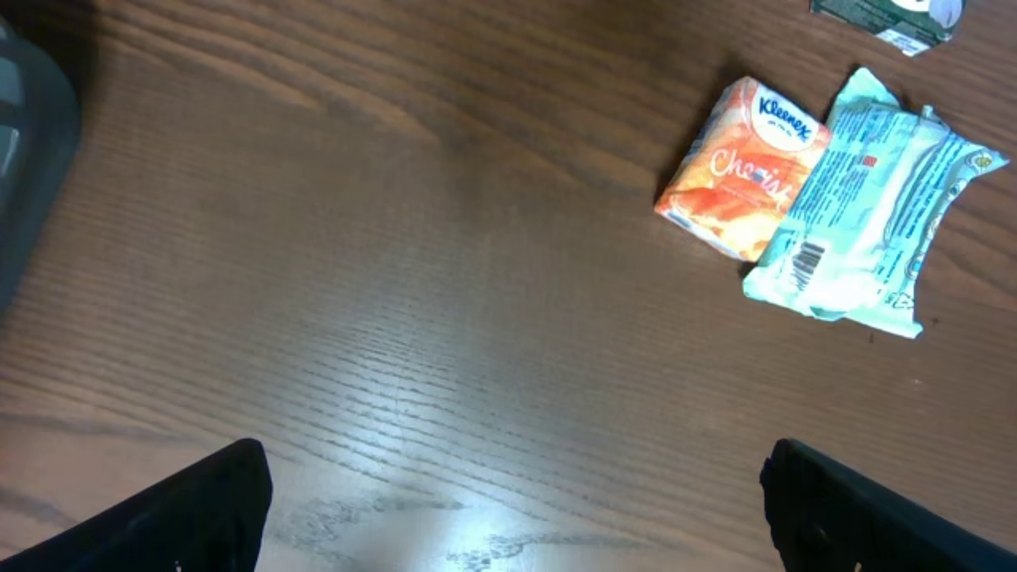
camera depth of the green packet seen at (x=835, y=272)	24.8 cm
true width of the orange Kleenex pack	5.4 cm
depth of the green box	24.8 cm
